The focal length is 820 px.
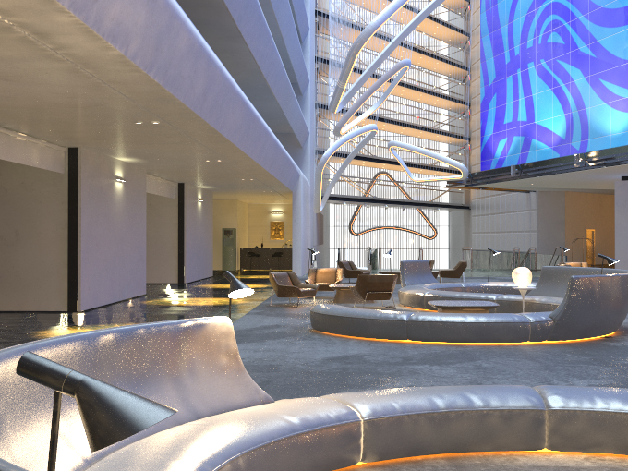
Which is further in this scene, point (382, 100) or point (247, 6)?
point (382, 100)

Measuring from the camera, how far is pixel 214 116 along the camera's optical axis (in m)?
13.9

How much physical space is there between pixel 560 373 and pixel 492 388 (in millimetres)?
3588

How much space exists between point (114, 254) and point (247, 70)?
27.8 feet

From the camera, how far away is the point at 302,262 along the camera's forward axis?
111 feet

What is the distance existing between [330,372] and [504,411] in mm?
3808

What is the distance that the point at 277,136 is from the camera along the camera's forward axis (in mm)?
40259

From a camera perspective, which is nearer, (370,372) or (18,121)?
(370,372)

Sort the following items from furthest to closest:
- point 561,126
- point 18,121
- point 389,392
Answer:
point 561,126
point 18,121
point 389,392

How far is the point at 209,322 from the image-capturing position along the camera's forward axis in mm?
5448

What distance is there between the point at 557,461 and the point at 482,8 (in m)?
39.4

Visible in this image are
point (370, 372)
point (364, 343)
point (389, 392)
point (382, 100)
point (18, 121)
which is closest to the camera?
point (389, 392)

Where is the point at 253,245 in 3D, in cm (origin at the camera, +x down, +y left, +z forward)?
(53, 330, 4466)

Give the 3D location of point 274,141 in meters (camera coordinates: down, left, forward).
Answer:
(-2.53, 1.06, 22.06)

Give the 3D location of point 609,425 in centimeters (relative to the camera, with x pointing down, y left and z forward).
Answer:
(129, -202, 559)

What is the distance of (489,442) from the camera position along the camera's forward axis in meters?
5.67

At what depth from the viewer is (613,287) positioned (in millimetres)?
12179

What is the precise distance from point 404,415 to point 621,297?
803 centimetres

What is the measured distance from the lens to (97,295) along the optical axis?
18.1m

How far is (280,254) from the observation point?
3902 centimetres

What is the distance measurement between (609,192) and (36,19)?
45.4m

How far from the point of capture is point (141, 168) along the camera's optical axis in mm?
21947
